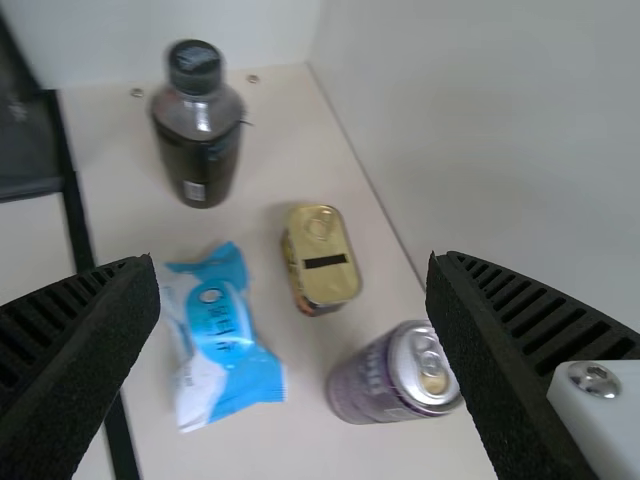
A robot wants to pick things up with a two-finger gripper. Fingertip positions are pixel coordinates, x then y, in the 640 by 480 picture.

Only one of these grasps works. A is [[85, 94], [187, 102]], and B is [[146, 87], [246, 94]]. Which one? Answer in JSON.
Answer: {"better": "B", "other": "finger_hits_object"}

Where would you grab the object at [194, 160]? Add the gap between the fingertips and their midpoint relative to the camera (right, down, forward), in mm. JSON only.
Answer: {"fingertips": [[143, 96], [250, 97]], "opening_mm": 78, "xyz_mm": [-93, -108, 297]}

